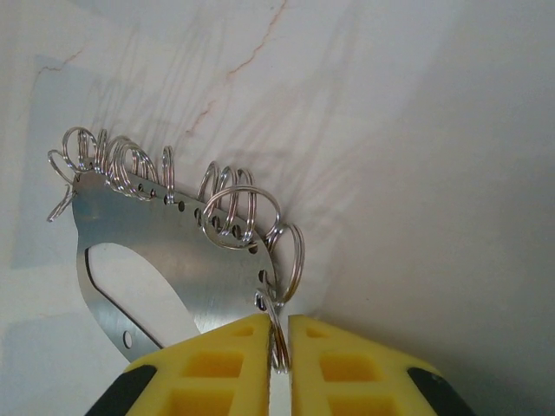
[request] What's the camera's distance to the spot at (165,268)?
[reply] 137 mm.
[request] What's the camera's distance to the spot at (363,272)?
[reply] 87 mm.
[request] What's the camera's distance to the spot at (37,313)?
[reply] 232 mm.
